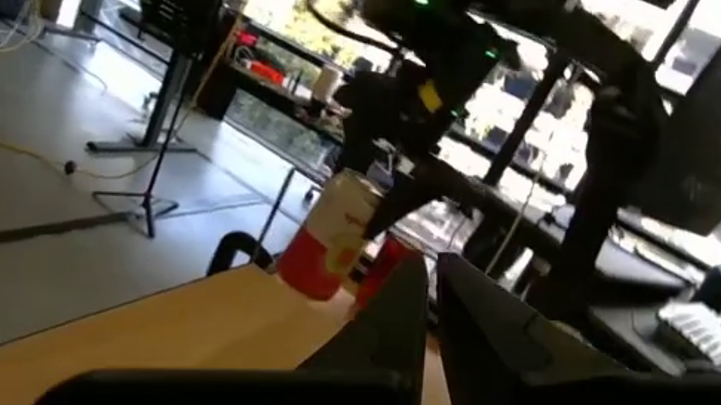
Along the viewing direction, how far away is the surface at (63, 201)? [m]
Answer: About 2.253 m.
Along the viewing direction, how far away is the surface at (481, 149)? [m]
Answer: About 3.291 m.
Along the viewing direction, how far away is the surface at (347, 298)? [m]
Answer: About 0.710 m.
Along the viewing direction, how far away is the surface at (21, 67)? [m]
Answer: About 3.444 m.
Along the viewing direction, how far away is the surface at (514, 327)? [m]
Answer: About 0.069 m.
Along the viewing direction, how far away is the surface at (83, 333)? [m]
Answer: About 0.392 m.
